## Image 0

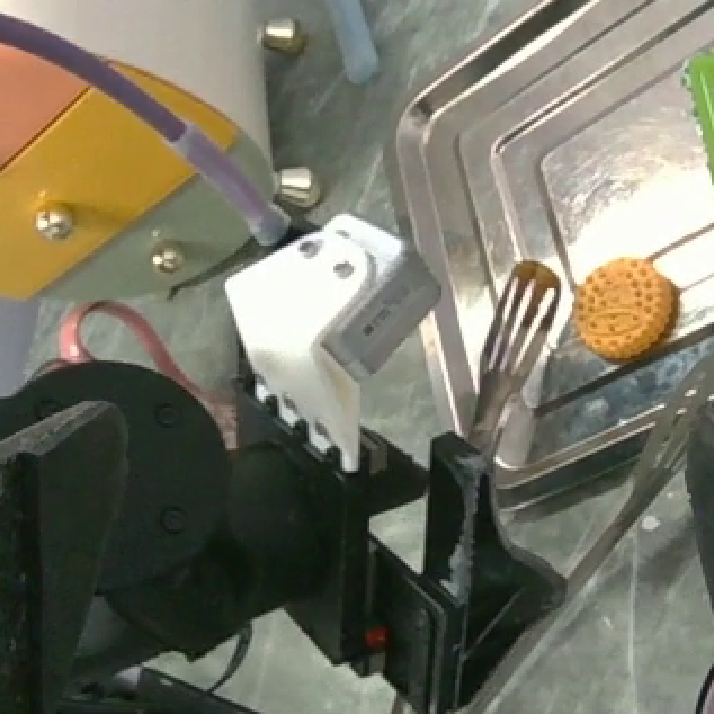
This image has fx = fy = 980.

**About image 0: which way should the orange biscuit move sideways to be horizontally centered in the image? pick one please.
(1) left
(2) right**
(1)

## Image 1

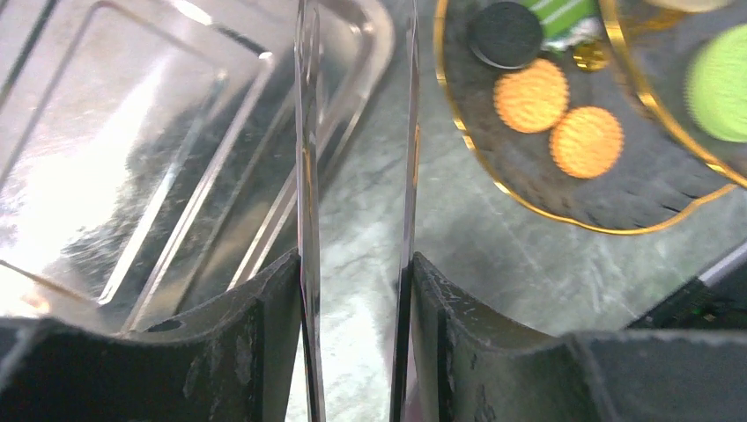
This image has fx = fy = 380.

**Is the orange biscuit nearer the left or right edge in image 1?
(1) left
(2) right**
(2)

